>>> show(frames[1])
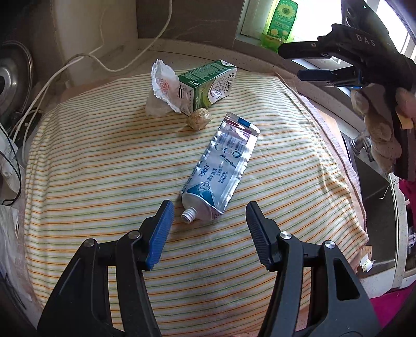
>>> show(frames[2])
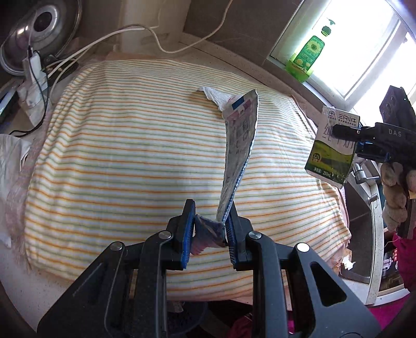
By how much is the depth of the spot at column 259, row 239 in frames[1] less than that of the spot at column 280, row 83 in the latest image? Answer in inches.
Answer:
15 inches
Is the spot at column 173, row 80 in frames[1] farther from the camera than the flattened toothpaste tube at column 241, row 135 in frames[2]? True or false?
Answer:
True
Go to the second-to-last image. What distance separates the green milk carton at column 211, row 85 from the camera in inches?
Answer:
Around 9 inches
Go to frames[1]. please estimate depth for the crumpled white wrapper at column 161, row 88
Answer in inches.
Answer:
Around 8 inches
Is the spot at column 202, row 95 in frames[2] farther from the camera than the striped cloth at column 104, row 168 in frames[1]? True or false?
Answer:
True
